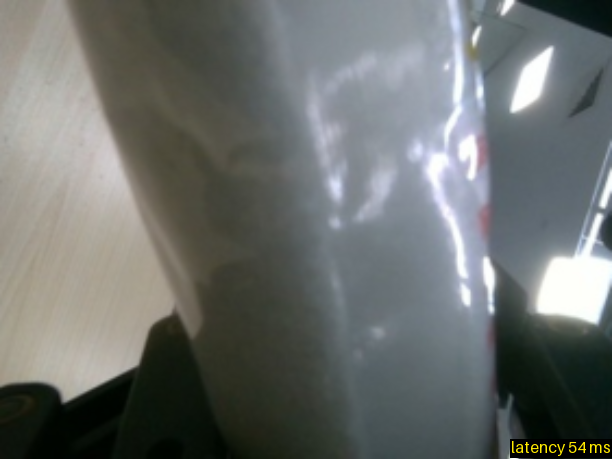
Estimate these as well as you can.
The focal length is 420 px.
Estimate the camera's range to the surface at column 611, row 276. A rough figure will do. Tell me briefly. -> Roughly 35 inches.
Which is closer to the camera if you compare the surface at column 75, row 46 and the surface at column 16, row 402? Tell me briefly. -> The surface at column 16, row 402 is the nearer one.
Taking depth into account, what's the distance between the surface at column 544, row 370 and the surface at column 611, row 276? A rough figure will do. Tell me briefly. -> Estimated: 41 inches.
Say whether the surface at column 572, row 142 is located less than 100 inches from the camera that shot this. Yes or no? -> Yes
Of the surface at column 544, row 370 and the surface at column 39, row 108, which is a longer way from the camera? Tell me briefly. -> The surface at column 39, row 108 is further away.
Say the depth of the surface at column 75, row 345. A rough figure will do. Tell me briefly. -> 13 inches, roughly.
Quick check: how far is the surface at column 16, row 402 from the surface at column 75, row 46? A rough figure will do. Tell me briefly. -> Around 9 inches.
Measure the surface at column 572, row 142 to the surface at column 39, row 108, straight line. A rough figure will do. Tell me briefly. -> Looks like 49 inches.
